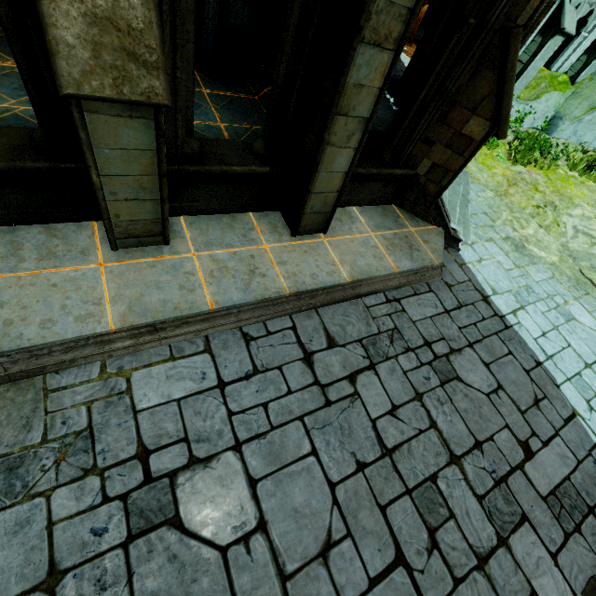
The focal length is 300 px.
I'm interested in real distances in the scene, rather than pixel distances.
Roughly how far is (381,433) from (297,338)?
168cm

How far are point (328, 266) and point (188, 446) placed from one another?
3200 millimetres

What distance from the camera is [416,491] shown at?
3672 millimetres

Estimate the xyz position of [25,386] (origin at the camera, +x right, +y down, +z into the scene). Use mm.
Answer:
(-2794, 903, 3057)

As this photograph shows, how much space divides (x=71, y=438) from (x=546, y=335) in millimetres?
8104

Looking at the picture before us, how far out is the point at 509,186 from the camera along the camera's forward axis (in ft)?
31.6

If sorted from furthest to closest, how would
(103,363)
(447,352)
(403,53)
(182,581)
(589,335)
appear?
1. (403,53)
2. (589,335)
3. (447,352)
4. (103,363)
5. (182,581)

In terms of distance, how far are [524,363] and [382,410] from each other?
11.0ft

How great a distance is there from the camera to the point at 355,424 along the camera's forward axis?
390cm

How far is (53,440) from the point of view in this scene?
289cm

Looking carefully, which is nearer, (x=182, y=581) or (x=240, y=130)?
(x=182, y=581)

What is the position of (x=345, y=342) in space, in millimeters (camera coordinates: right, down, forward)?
(722, 679, 4574)

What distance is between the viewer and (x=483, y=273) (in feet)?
22.2

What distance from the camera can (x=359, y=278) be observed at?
500 centimetres

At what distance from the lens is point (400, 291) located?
557 cm

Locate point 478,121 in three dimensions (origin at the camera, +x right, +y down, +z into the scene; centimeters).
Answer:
(308, -302, 510)

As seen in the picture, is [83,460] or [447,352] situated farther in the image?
[447,352]

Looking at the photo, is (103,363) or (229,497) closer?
(229,497)

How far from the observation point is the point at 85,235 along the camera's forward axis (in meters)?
3.88

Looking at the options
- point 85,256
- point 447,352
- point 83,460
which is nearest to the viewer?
point 83,460

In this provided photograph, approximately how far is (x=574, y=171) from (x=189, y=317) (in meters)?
14.1

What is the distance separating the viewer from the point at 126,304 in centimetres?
354

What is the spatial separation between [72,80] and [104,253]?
2.09 metres
